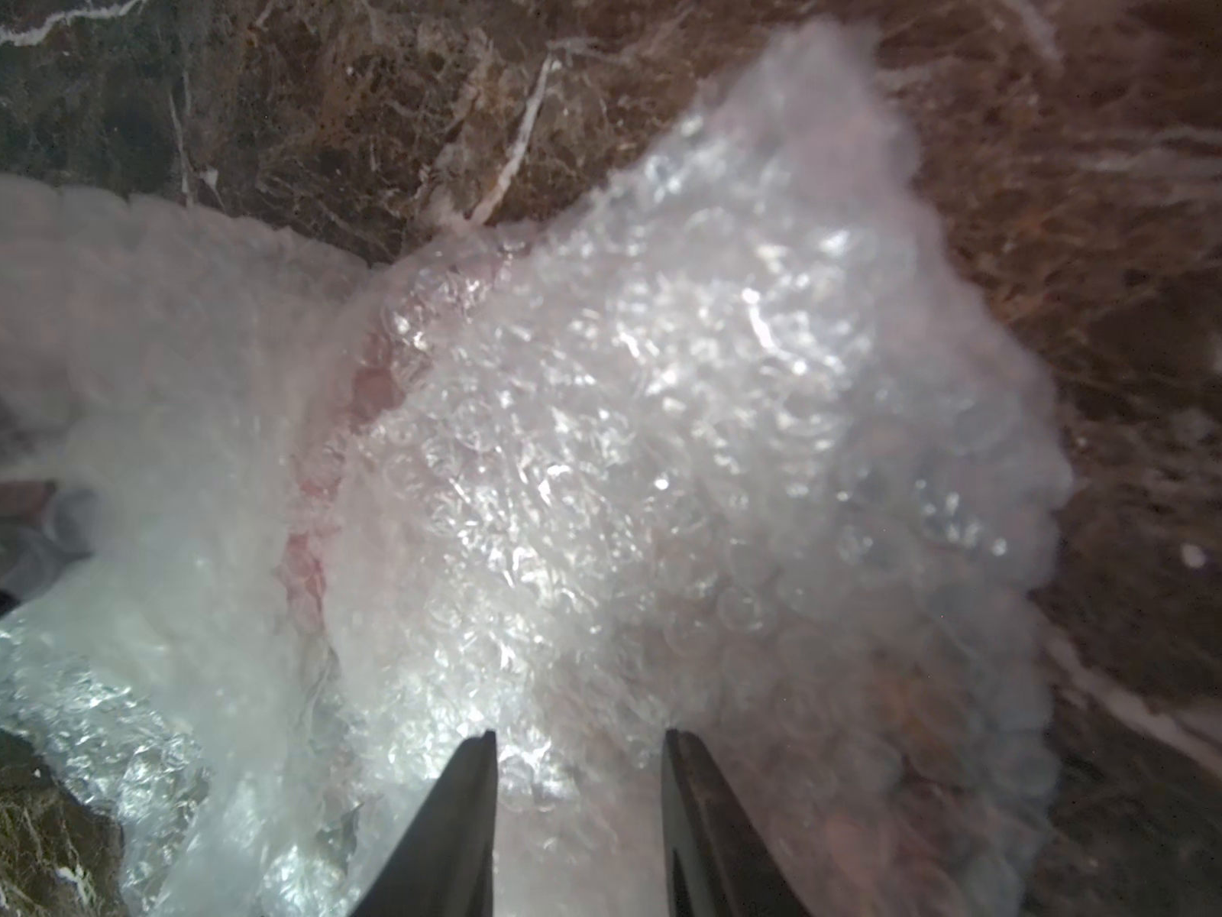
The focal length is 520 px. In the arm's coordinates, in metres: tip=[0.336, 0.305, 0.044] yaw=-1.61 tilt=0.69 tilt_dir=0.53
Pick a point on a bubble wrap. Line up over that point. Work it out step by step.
Bubble wrap: at (606, 600)
Going straight down, the gripper lands at: (616, 721)
Offset right in the picture ~ -0.001 m
Offset up in the picture ~ 0.026 m
Picture right, in the arm's axes = (cos(yaw), sin(yaw)) = (cos(-1.61), sin(-1.61)) = (-0.039, -0.999)
Picture up, in the arm's axes = (-sin(yaw), cos(yaw)) = (0.999, -0.039)
Move = offset right * picture right + offset up * picture up = -0.001 * (-0.039, -0.999) + 0.026 * (0.999, -0.039) = (0.026, 0.000) m
New position = tip + move = (0.336, 0.305) + (0.026, 0.000) = (0.362, 0.305) m
Distance to move = sqrt(0.026**2 + 0.000**2) = 0.026 m
Lined up already (within 0.02 m)? 0.026 >= 0.02, so no
